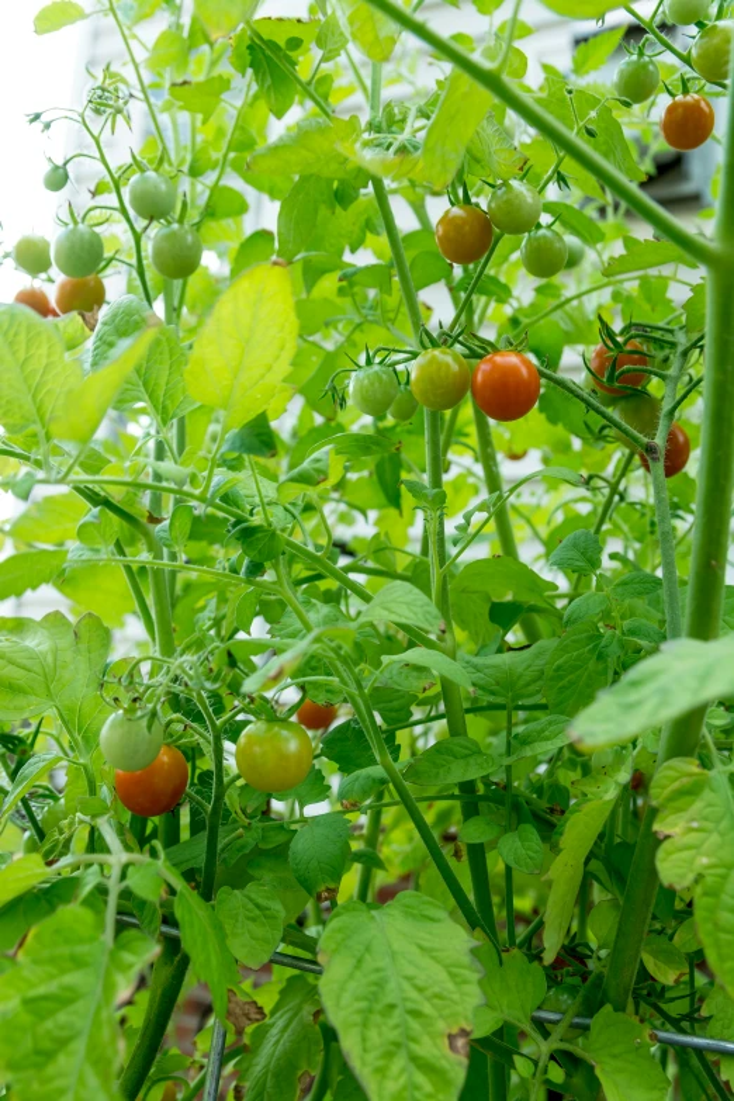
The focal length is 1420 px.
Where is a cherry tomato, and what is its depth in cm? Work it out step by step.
Pixel: (273, 755)
Opposite edges: (235, 754), (312, 755)
Size in pixels = sqrt((312 - 235)^2 + (755 - 754)^2) = 77 px
Actual size: about 2.7 cm
Distance from the camera = focal length * actual size / size in pixels = 1420 * 2.7 / 77 = 49.8 cm
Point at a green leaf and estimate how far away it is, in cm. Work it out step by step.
Pixel: (245, 346)
Opposite edges: (225, 426), (274, 267)
Size in pixels = sqrt((274 - 225)^2 + (426 - 267)^2) = 166 px
Actual size: about 5.3 cm
Distance from the camera = focal length * actual size / size in pixels = 1420 * 5.3 / 166 = 45.3 cm
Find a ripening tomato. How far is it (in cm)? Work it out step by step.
Pixel: (153, 783)
Opposite edges: (124, 806), (184, 762)
Size in pixels = sqrt((184 - 124)^2 + (806 - 762)^2) = 74 px
Actual size: about 2.8 cm
Distance from the camera = focal length * actual size / size in pixels = 1420 * 2.8 / 74 = 53.7 cm
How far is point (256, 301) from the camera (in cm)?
44.6
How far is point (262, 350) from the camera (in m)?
0.45
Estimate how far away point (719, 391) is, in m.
0.43
